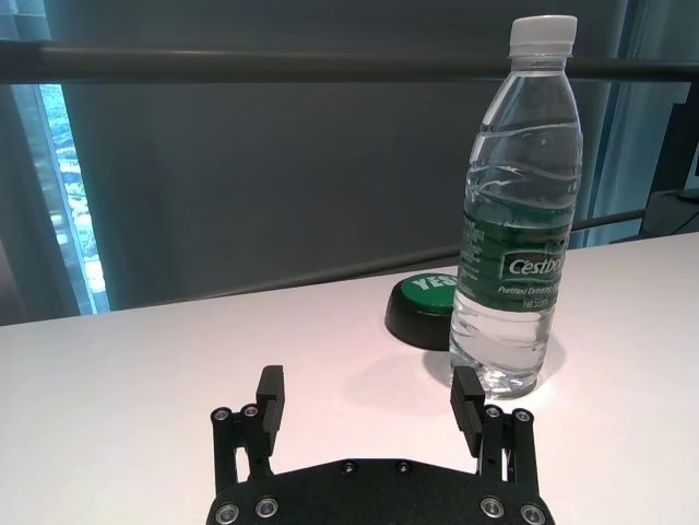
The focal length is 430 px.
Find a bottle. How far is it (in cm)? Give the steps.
Pixel: (522, 177)
Edge pixels: (465, 194), (572, 214)
Apparent size = √((572 - 465)² + (214 - 194)²) = 109 px
True size ≈ 6.0 cm
Depth = focal length × true size / apparent size = 430 × 6.0 / 109 = 23.7 cm
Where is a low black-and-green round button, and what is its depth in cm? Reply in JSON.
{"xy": [421, 303], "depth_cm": 33.6}
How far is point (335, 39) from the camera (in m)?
0.796
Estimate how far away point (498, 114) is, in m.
0.232
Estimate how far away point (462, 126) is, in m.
0.938
